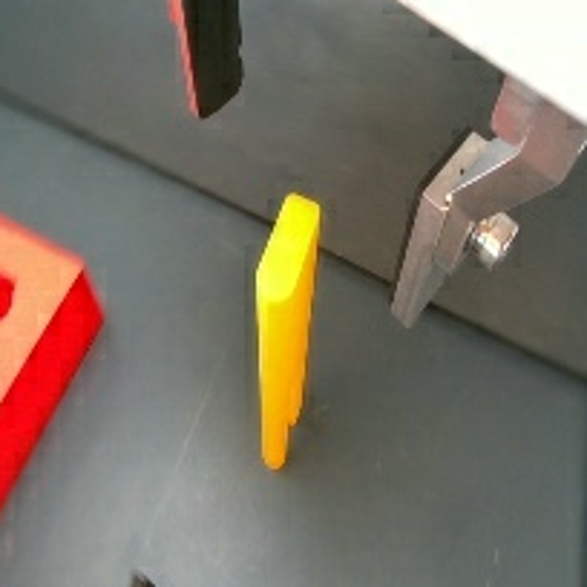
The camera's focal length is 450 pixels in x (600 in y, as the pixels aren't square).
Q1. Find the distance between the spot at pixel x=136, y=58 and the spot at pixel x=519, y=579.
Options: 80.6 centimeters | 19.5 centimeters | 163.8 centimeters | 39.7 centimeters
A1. 39.7 centimeters

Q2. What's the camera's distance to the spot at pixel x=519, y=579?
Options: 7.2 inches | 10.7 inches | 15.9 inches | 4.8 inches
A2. 10.7 inches

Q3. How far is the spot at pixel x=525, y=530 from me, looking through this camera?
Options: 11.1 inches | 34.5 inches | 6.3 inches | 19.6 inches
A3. 11.1 inches

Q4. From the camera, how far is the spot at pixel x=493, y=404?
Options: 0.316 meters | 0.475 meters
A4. 0.316 meters

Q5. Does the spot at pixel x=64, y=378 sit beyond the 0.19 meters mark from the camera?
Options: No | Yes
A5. Yes

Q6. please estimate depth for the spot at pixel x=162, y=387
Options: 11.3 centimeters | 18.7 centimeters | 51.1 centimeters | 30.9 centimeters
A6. 30.9 centimeters

